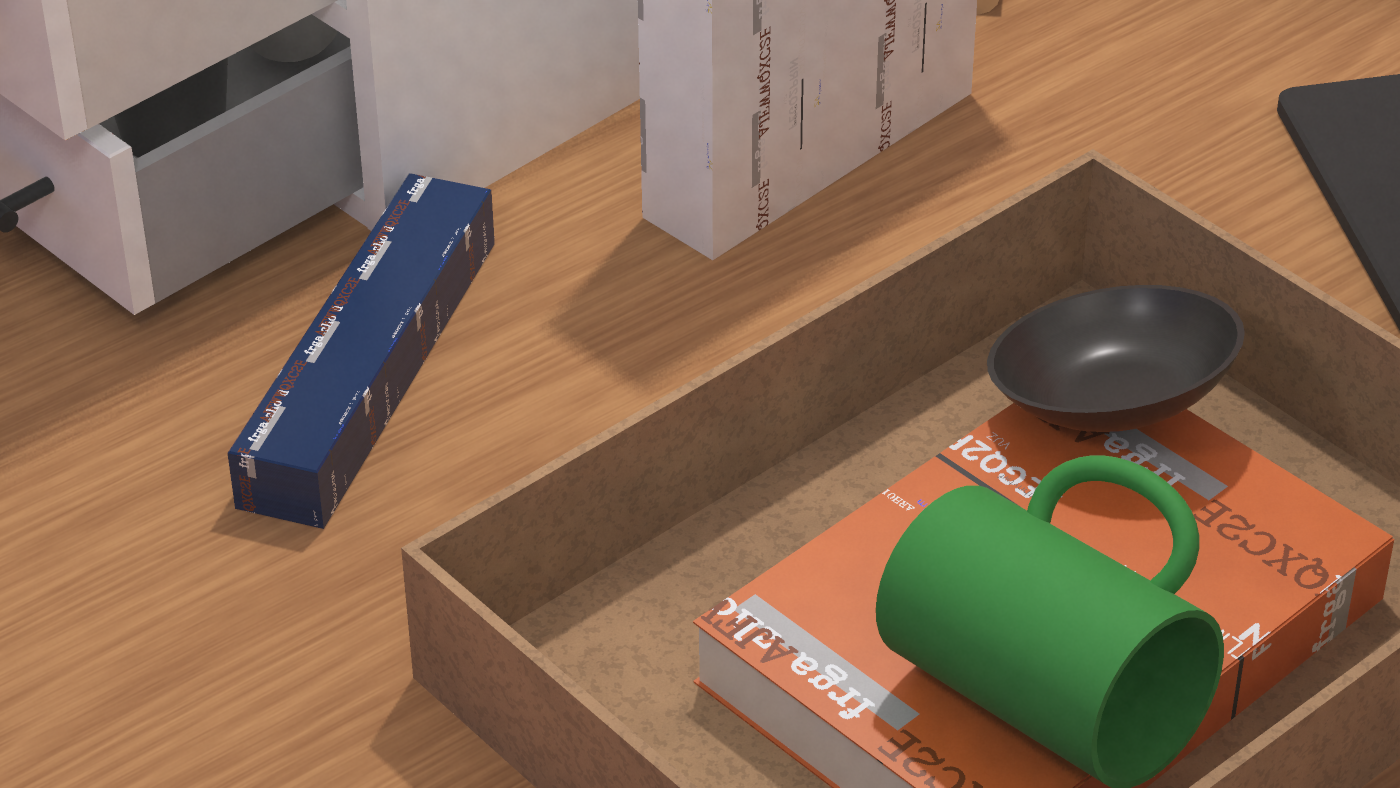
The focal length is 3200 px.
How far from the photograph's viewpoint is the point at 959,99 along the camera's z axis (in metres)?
1.631

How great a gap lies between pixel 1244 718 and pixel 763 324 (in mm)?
320

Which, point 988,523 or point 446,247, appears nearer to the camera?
point 988,523

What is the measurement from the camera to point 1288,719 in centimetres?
120.8

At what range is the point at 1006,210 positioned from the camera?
1445mm

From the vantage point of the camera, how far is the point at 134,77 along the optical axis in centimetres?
141.1

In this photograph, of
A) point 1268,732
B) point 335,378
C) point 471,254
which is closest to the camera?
point 1268,732

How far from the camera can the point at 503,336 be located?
149.5 cm

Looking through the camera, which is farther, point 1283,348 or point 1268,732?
point 1283,348

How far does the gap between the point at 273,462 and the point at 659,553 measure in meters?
0.171

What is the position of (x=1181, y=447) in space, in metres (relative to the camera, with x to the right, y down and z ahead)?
(0.207, 0.023, 1.377)

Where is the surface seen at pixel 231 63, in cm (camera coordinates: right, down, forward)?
(-23.8, -16.8, 162.9)

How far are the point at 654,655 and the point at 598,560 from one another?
5.6 centimetres

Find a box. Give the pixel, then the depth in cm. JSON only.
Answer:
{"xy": [361, 352], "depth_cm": 143.4}

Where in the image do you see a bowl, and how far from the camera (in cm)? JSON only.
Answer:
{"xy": [1116, 356], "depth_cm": 141.4}

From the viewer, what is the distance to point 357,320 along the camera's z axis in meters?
1.450

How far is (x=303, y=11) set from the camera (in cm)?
146.7

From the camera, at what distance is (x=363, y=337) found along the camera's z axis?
56.75 inches

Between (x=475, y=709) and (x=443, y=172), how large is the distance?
0.350 metres
